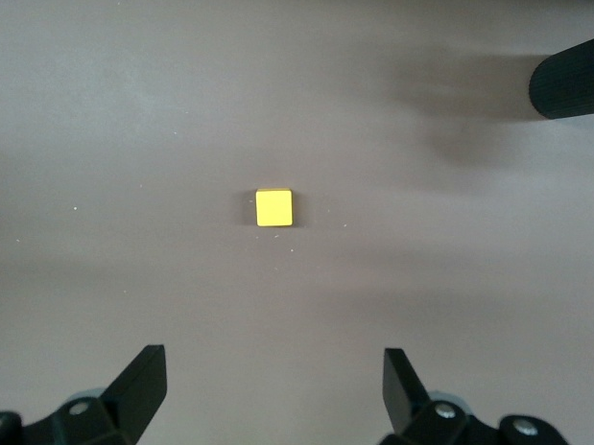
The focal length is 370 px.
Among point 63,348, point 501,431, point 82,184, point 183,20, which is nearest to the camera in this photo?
point 501,431

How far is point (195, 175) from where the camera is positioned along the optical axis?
1.857ft

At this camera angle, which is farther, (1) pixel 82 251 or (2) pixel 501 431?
(1) pixel 82 251

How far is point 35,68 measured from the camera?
20.93 inches

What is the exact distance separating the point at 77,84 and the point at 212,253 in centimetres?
31.4

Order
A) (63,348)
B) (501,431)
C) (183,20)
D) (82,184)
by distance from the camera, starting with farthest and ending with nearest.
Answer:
(63,348) → (82,184) → (183,20) → (501,431)

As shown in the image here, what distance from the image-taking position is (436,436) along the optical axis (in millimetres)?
94

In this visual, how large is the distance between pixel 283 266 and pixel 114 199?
0.279 metres

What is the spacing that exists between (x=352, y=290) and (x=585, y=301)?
0.408 m

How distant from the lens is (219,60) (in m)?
0.539

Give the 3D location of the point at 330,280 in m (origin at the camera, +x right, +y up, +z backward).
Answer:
(0.054, -0.094, -0.603)

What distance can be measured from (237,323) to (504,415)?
1.667 ft

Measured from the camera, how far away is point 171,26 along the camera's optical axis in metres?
0.529

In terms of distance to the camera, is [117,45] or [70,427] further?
[117,45]

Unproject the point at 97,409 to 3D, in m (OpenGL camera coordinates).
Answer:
(-0.058, -0.055, -0.108)

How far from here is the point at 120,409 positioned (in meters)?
0.114

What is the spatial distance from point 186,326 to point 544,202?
0.617 m

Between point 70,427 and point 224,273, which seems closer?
point 70,427

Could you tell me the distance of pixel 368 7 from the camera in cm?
53.4

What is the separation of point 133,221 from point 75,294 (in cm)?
15.5

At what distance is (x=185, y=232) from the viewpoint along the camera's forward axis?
580 millimetres

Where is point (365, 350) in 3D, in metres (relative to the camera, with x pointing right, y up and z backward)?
(0.115, -0.217, -0.626)

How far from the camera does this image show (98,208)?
56.9 centimetres
